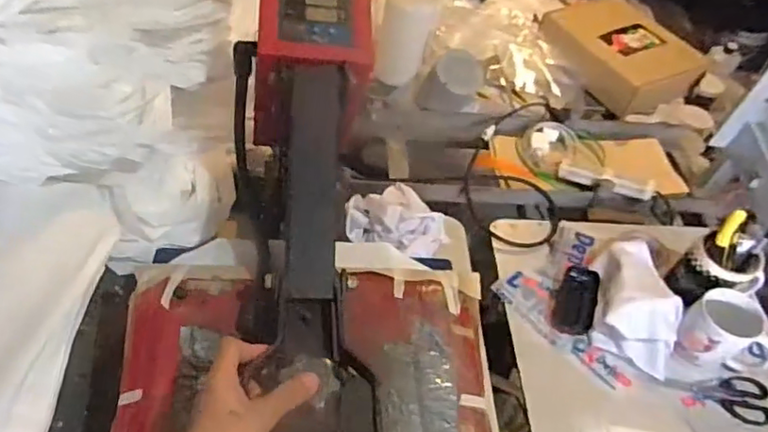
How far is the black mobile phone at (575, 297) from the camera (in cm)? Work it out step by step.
Edge pixels: (582, 266), (568, 335)
Physical size parallel to the image plane ≈ 10.5 cm
Size in pixels = √((582 - 568)² + (335 - 266)²) = 70 px
Focal length ≈ 580 px
Depth = focal length × physical size / size in pixels = 580 × 10.5 / 70 = 87.0 cm
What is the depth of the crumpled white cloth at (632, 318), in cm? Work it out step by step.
Edge pixels: (641, 239), (639, 370)
Physical size parallel to the image plane ≈ 19.0 cm
Size in pixels = √((641 - 639)² + (370 - 239)²) = 131 px
Depth = focal length × physical size / size in pixels = 580 × 19.0 / 131 = 84.1 cm
